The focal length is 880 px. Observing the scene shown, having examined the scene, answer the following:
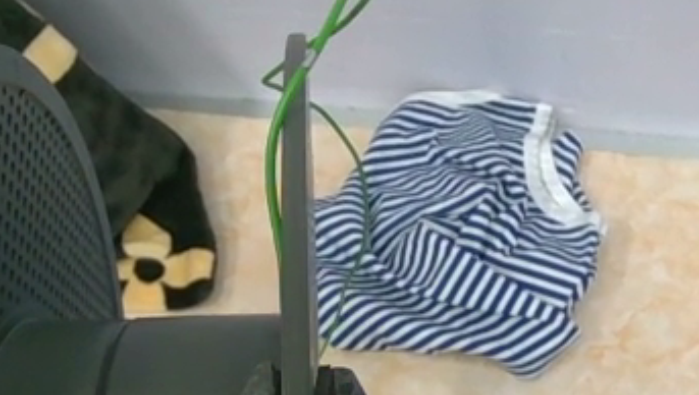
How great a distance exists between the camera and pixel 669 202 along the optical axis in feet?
2.239

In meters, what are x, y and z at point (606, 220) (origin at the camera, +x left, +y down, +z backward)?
(-0.197, 0.019, -0.681)

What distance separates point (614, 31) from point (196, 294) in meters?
0.375

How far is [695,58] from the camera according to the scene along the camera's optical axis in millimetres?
668

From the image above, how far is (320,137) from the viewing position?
77.3 centimetres

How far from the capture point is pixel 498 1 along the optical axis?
0.672 m

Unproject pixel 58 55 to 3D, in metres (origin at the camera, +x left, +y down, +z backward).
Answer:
(0.221, -0.106, -0.671)

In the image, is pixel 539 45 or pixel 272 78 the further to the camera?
pixel 272 78

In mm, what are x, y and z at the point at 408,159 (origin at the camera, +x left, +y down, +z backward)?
(-47, -29, -710)

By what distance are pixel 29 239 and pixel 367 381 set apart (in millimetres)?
482

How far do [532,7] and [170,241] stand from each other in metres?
0.338

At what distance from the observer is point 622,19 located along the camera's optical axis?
2.157 feet

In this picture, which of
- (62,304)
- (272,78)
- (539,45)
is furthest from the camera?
(272,78)

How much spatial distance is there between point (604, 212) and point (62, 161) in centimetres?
55.5

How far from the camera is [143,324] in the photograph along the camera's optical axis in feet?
0.584

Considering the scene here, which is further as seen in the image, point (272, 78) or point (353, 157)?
point (272, 78)

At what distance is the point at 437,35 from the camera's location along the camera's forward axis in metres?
0.715

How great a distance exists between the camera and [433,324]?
2.026 ft

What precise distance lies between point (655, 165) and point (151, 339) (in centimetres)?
60.2

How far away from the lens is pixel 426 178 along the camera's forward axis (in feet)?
2.273

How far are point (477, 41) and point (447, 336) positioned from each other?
0.799 feet

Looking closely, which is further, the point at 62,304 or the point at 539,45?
the point at 539,45

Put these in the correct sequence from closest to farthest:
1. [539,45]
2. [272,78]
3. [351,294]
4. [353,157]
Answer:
[351,294] < [539,45] < [353,157] < [272,78]
